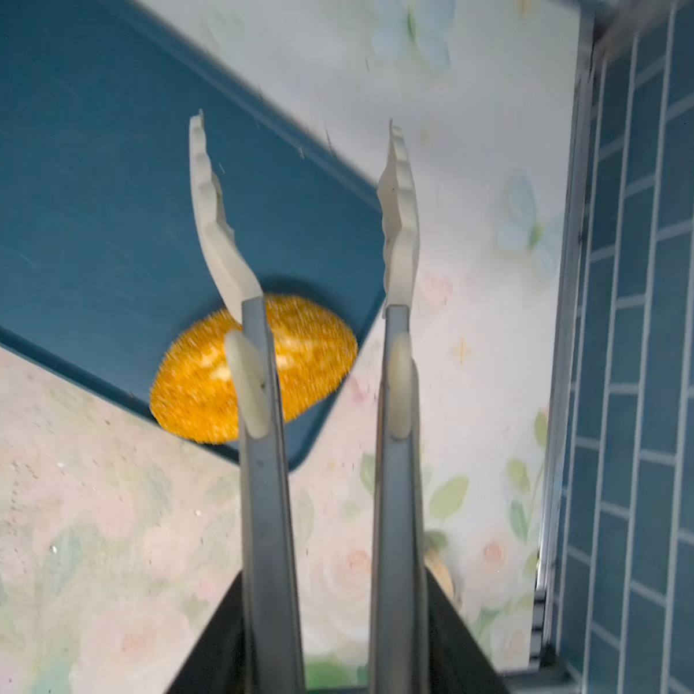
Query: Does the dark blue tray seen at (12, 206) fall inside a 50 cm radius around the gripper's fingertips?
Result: yes
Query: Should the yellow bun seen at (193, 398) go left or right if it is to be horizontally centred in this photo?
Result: right
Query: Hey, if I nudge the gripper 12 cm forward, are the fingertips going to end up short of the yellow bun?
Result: yes
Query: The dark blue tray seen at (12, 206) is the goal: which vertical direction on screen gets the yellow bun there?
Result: up
